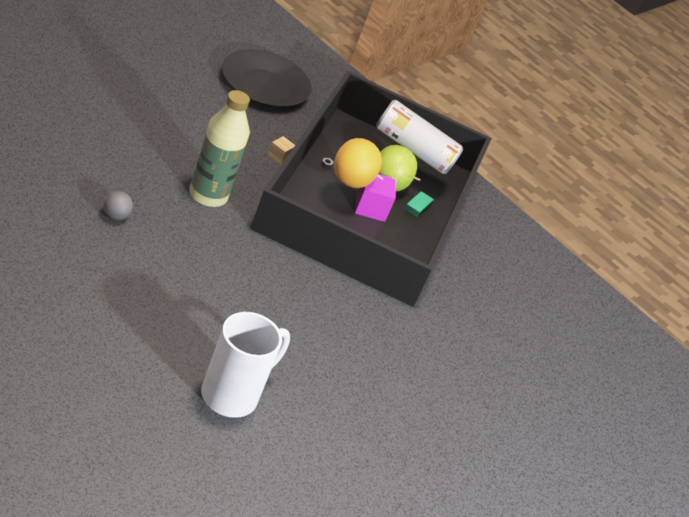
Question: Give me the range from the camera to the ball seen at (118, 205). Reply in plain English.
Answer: It's about 1.72 meters away.

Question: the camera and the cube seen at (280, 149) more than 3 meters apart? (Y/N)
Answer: N

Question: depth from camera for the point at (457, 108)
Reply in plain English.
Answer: It's roughly 3.68 meters from the lens.

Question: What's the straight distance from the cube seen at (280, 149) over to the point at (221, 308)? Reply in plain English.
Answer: I get 0.35 meters.

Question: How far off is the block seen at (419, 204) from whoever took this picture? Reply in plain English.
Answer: Somewhere near 1.96 meters.

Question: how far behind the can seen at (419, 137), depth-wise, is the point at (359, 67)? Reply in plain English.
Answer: 1.63 meters.

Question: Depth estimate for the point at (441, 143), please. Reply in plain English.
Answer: It's 1.95 meters away.

